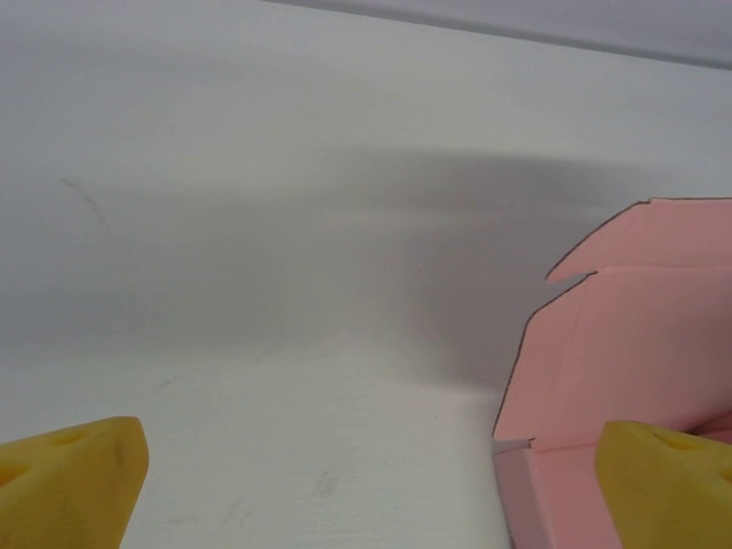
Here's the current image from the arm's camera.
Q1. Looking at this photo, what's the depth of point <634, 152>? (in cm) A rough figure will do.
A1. about 40 cm

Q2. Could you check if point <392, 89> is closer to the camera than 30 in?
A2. yes

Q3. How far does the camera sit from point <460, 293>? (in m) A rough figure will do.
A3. about 0.30 m

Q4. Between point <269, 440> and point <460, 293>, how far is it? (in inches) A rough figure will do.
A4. about 6 in

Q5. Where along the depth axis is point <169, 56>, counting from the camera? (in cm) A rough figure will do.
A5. about 33 cm

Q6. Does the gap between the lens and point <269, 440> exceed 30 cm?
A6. no

